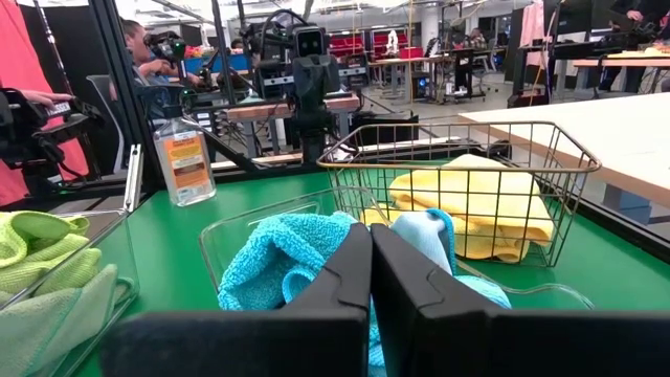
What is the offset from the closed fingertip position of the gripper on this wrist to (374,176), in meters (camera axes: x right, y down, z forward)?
(0.069, -0.045, 0.591)

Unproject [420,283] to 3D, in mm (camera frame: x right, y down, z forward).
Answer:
(17, 19, 68)

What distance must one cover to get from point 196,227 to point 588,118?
1024 mm

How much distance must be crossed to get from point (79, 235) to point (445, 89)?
17.340ft

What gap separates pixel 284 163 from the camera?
0.782 meters

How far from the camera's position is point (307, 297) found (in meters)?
0.063

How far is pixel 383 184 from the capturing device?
0.654 m

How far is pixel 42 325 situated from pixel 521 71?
186.73 inches

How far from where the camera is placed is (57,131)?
2.418 feet

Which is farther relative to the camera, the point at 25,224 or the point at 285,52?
the point at 285,52

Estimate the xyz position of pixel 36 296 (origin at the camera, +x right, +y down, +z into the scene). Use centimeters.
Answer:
(-22.2, 8.0, 25.1)

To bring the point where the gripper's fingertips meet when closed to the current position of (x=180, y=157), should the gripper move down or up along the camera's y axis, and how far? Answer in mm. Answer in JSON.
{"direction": "up", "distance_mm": 77}

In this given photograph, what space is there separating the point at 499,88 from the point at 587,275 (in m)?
5.271

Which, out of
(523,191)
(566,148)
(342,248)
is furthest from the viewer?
(566,148)

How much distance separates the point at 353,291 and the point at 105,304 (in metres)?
0.342

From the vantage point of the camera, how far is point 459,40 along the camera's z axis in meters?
4.865

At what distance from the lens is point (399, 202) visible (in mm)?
470

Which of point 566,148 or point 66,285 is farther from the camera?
point 566,148

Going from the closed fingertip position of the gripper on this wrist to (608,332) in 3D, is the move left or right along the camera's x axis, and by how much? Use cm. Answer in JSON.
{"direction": "right", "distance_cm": 1.8}

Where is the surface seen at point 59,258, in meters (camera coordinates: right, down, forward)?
(-0.237, 0.059, 0.290)

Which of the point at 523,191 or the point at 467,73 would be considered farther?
the point at 467,73

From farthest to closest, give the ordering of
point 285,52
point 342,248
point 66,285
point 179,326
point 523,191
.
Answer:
point 285,52 → point 523,191 → point 66,285 → point 342,248 → point 179,326

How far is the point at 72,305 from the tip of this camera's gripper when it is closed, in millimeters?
289

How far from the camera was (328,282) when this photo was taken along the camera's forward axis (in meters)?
0.068

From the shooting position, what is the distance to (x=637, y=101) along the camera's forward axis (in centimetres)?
109.5

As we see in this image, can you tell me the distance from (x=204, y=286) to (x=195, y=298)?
0.071 ft

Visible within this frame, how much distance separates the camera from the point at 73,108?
2.613 feet
